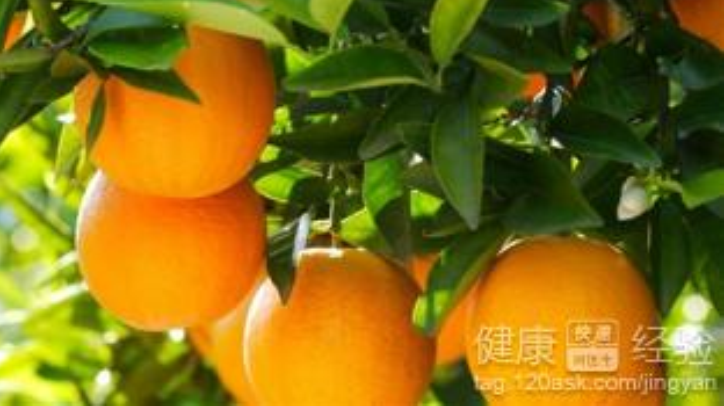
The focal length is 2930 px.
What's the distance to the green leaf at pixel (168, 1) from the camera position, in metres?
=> I'd say 1.036 m.
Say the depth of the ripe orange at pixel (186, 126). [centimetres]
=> The ripe orange at pixel (186, 126) sits about 112.7 cm away.
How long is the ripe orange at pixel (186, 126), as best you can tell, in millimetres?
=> Maybe 76 mm.
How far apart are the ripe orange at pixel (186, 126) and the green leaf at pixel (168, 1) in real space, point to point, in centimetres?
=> 10.2 cm
